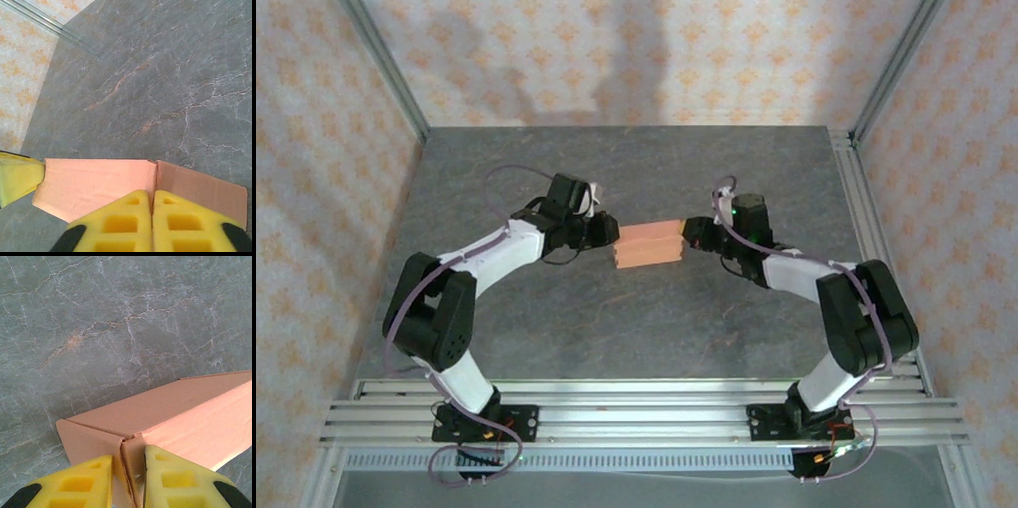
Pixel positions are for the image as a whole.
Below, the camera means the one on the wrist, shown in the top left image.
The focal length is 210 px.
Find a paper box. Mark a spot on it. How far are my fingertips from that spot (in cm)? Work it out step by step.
Where the fingertips would meet: pixel (152, 200), depth: about 9.3 cm
Paper box: pixel (96, 183), depth: about 12.0 cm
Ahead = object depth - fingertip depth = 12.0 - 9.3 = 2.7 cm
Right of the fingertips: about -3.2 cm
Down from the fingertips: about 0.0 cm
Straight-line distance = sqrt(ahead^2 + right^2 + down^2) = sqrt(2.7^2 + (-3.2)^2 + 0.0^2) = 4.2 cm
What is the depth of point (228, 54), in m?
0.209
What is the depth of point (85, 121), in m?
0.385
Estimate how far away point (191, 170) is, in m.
0.110
